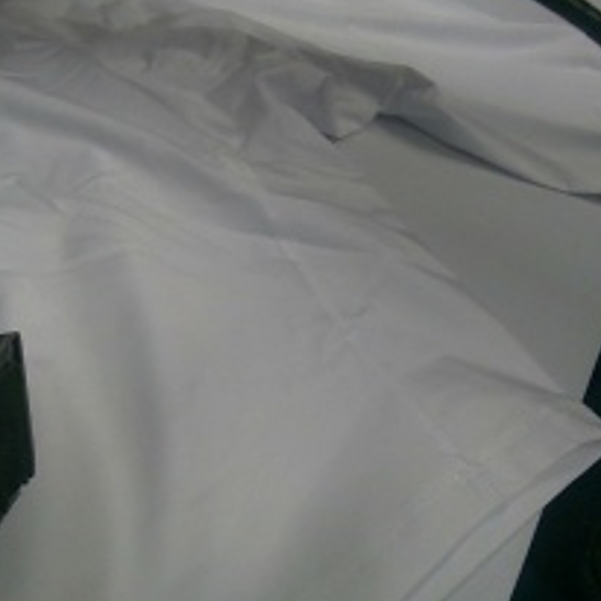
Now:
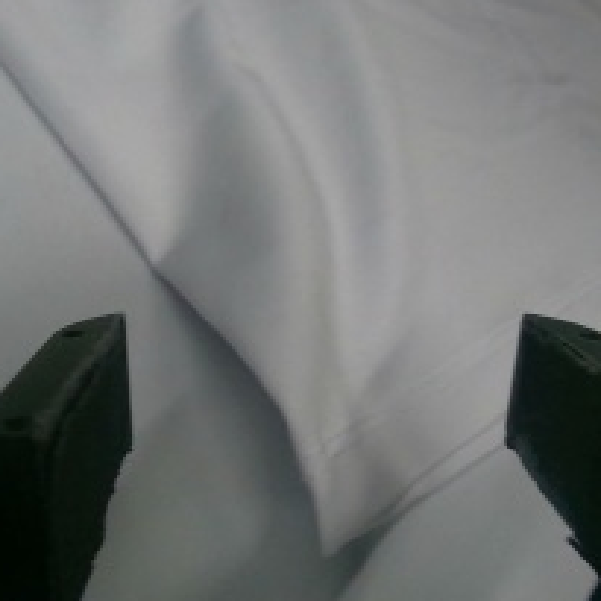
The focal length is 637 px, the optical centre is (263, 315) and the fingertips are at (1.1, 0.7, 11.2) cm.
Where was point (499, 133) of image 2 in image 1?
[295, 376]
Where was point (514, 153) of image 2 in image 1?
[311, 399]
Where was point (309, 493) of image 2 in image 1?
out of view
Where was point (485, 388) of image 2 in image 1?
out of view
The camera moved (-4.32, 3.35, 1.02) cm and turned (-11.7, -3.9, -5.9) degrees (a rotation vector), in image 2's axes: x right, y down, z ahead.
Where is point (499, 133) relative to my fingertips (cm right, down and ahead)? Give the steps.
In image 1: (295, 376)
Lens distortion: small
Corrected for the turn = (295, 376) rotated by (11.7, 3.9, 5.9) degrees = (339, 251)
Disparity in x = 339 - 499 = -160 px
Pixels from centre = 339 - 263 = 76 px
Depth = (focal length * move right - pixels from centre * move ahead) / disparity = (637 * (-4.32) - 76 * 1.02) / (-160) = (-2751.84 - 77.52) / (-160) = -2829.36 / (-160) = 17.7 cm
Right of the camera = (x - centre x) * depth / focal length = (499 - 263) * 17.7 / 637 = 6.6 cm
Down from the camera = (y - centre y) * depth / focal length = (133 - 315) * 17.7 / 637 = -5.1 cm
From the fingertips = (right, down, depth) - fingertips = (6.6, -5.1, 17.7) - (1.1, 0.7, 11.2) = (5.5, -5.8, 6.5) cm
Between the fingers? no
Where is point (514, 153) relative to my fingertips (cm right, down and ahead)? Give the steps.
In image 1: (311, 399)
Lens distortion: small
Corrected for the turn = (311, 399) rotated by (11.7, 3.9, 5.9) degrees = (352, 275)
Disparity in x = 352 - 514 = -162 px
Pixels from centre = 352 - 263 = 89 px
Depth = (focal length * move right - pixels from centre * move ahead) / disparity = (637 * (-4.32) - 89 * 1.02) / (-162) = (-2751.84 - 90.78) / (-162) = -2842.62 / (-162) = 17.5 cm
Right of the camera = (x - centre x) * depth / focal length = (514 - 263) * 17.5 / 637 = 6.9 cm
Down from the camera = (y - centre y) * depth / focal length = (153 - 315) * 17.5 / 637 = -4.5 cm
From the fingertips = (right, down, depth) - fingertips = (6.9, -4.5, 17.5) - (1.1, 0.7, 11.2) = (5.8, -5.2, 6.3) cm
Between the fingers? no
